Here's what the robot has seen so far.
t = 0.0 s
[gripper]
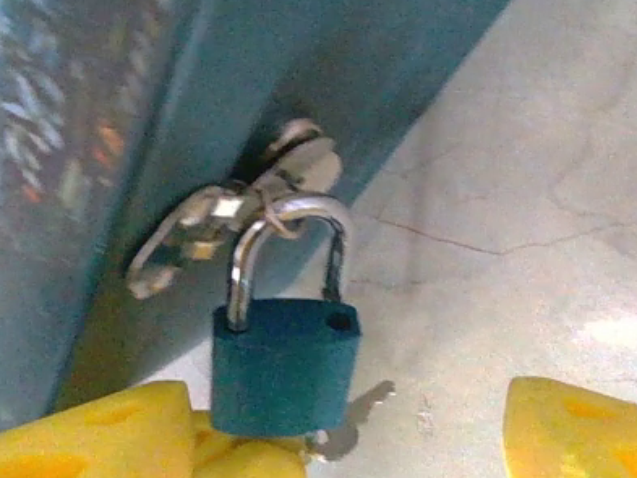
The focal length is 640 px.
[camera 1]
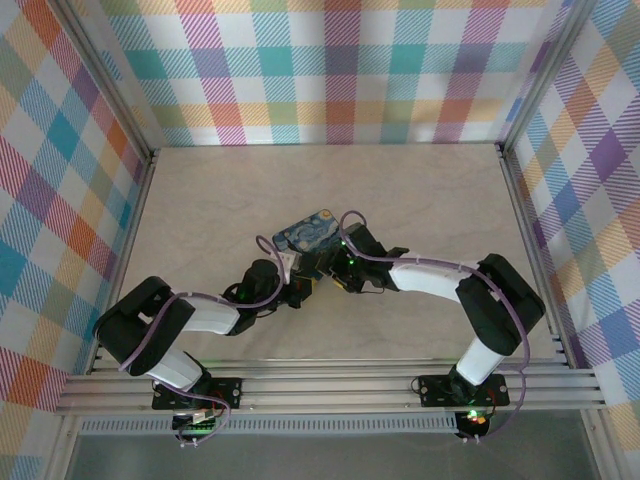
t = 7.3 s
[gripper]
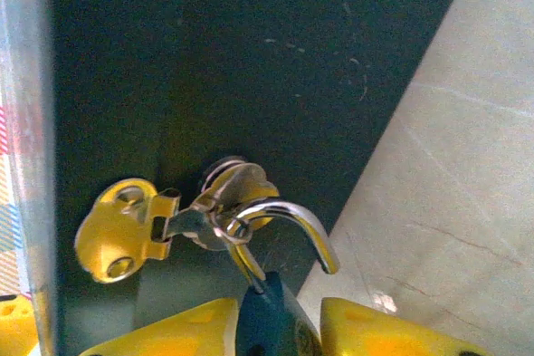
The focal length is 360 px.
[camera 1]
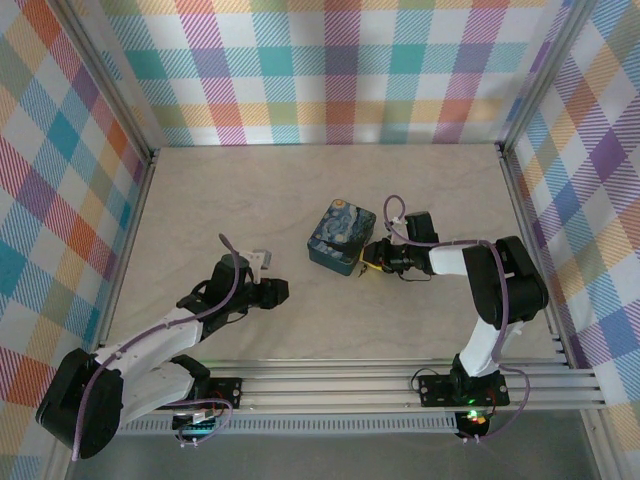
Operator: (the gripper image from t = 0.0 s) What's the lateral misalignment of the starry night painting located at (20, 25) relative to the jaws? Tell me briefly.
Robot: Estimate: 3.8 cm left.
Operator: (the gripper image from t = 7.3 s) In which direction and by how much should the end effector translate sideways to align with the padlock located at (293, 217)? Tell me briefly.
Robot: Probably 0.3 cm right.
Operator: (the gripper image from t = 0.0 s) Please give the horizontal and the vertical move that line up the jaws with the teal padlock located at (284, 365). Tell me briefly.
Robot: Approximately 1.0 cm left and 0.1 cm up.
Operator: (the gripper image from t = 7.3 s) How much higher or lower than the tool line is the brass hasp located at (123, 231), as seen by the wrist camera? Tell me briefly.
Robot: It's 3.6 cm up.
